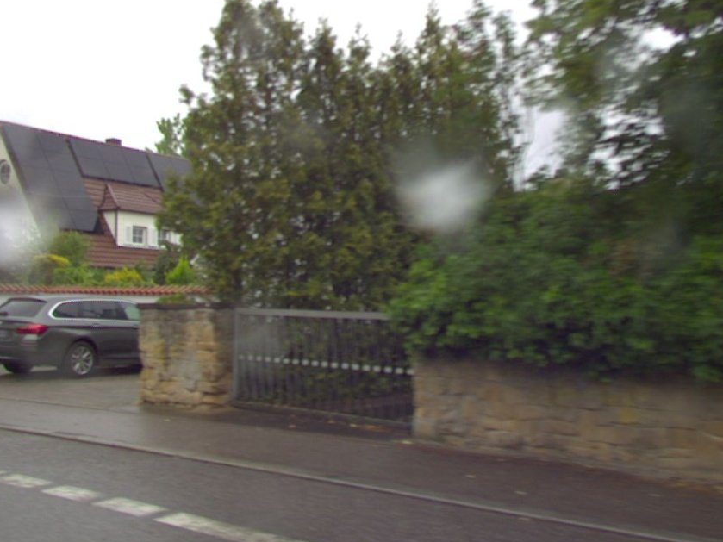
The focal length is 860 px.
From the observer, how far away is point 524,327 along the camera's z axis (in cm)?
690

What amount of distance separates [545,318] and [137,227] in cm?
3803

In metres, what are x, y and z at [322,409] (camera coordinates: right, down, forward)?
(-0.49, 1.68, 10.65)

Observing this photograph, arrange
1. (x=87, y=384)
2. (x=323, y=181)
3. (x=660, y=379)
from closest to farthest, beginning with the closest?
(x=660, y=379) → (x=323, y=181) → (x=87, y=384)

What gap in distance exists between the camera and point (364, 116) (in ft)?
42.4

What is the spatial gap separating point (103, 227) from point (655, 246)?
1495 inches

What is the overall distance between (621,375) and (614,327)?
0.64 meters

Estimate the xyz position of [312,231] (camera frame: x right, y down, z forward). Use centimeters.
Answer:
(-72, -55, 1247)

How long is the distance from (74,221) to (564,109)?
3525 centimetres

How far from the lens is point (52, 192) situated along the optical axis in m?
40.0

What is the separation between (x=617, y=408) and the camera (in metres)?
6.94

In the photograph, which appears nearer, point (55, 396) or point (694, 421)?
point (694, 421)

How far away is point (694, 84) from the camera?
6606 mm

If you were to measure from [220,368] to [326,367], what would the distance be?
5.28ft

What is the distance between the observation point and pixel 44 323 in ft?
48.1

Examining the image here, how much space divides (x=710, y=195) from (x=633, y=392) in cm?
165

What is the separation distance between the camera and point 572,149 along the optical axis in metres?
8.94

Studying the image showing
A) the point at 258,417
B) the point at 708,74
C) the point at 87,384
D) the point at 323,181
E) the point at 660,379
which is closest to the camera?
the point at 708,74

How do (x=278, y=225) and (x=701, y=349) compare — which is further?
(x=278, y=225)

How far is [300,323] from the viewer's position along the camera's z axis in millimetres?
11270

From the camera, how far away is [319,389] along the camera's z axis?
1122cm

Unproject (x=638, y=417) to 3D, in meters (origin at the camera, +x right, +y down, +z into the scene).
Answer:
(2.18, 1.12, 6.81)

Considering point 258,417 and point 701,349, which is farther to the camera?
point 258,417
